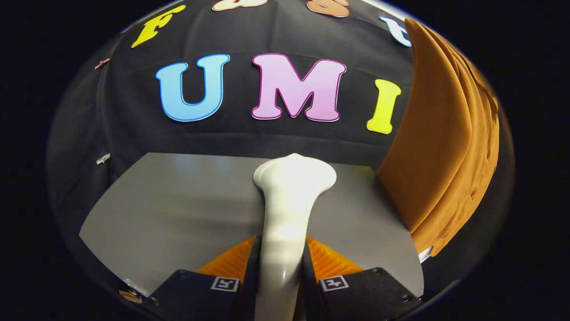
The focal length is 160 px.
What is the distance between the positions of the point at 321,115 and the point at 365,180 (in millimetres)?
441

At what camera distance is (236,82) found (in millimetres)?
536

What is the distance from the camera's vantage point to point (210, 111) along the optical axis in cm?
58.5

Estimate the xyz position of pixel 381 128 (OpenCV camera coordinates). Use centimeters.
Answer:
(47.1, -18.9, 67.7)

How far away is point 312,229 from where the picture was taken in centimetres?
17.6

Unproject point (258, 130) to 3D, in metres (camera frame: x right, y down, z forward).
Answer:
(-0.111, -0.145, 0.656)

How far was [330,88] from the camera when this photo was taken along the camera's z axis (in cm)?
57.0

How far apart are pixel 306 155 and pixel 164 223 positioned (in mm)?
629

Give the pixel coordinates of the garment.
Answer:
(446, 136)

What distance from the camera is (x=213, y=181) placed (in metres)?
0.240

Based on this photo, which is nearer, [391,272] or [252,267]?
[252,267]

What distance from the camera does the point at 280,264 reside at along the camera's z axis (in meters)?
0.097

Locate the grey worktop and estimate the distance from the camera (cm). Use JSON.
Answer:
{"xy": [168, 209], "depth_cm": 17.8}

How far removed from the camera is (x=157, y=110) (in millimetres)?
524

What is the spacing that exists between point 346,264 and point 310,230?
0.097 metres

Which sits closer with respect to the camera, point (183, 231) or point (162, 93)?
point (183, 231)

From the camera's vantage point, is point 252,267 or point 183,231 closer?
point 252,267

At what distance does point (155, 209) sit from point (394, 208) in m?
0.378

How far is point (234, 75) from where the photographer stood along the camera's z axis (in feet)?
1.706

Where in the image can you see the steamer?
(286, 205)
